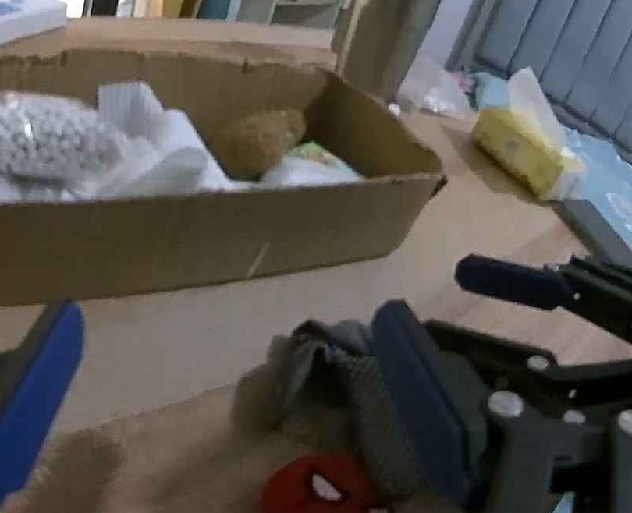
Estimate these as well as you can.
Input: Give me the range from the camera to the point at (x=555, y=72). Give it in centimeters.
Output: Roughly 195.6 centimeters
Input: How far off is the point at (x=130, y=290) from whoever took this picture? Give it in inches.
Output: Roughly 8.1 inches
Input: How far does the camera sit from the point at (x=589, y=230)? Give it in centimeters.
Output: Roughly 44.5 centimeters
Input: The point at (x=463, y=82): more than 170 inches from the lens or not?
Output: No
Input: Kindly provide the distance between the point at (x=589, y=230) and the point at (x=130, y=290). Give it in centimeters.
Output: Roughly 44.5 centimeters
